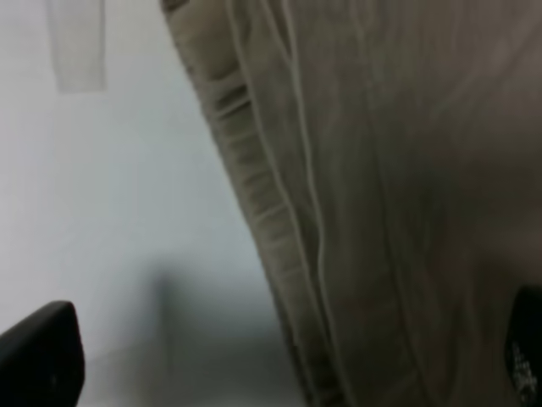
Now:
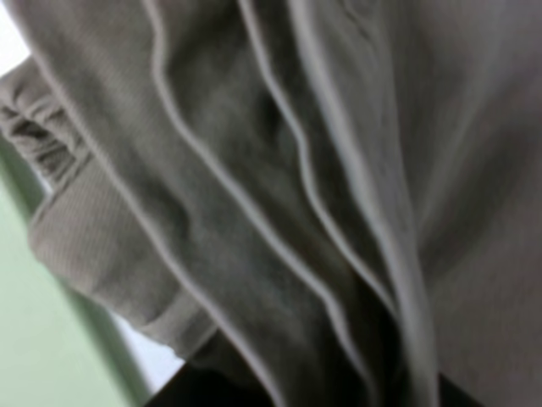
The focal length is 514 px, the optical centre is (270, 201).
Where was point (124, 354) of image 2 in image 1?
out of view
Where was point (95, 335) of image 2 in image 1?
out of view
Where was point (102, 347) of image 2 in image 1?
out of view
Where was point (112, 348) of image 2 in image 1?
out of view
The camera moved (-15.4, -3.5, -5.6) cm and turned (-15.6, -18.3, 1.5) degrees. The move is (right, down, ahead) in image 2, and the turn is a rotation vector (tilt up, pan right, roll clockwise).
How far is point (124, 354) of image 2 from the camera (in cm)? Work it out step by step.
Match in image 1: out of view, so can't triangulate
Depth by eye ≈ 25.6 cm
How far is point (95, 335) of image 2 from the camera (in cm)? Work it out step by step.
Match in image 1: out of view, so can't triangulate
Depth by eye ≈ 25.2 cm
